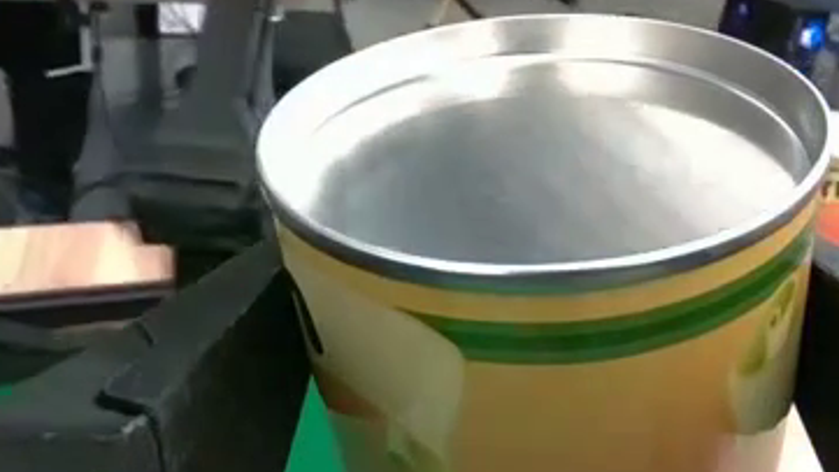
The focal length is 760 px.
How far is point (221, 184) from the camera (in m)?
0.47
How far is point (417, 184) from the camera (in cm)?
9.1
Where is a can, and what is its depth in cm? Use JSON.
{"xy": [545, 175], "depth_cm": 9.4}
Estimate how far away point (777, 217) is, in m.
0.07
